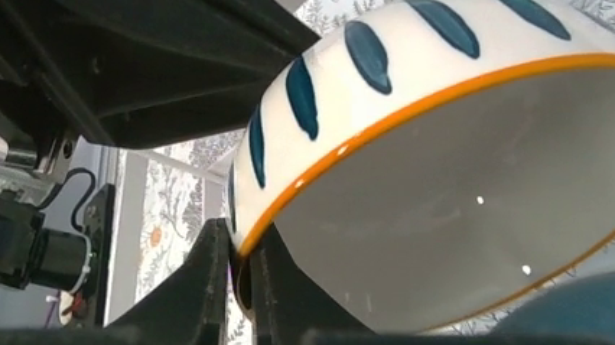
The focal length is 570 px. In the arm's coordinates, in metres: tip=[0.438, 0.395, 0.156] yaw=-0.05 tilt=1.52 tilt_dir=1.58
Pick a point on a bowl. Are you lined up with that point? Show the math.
Bowl: pixel (468, 139)
Spot straight below the gripper: (399, 286)
Offset right in the image ≈ 0.040 m
Offset up in the image ≈ 0.031 m
Image right, in the arm's axes = (cos(yaw), sin(yaw)) = (cos(-0.05), sin(-0.05)) = (0.999, -0.050)
Image up, in the arm's axes = (-sin(yaw), cos(yaw)) = (0.050, 0.999)
Move = offset right · image right + offset up · image up = 0.040 · (0.999, -0.050) + 0.031 · (0.050, 0.999) = (0.042, 0.029) m
New position = tip + move = (0.438, 0.395) + (0.042, 0.029) = (0.480, 0.424) m
Distance to move = √(0.042² + 0.029²) = 0.051 m
Lined up (within 0.02 m)? 0.051 ≥ 0.02, so no
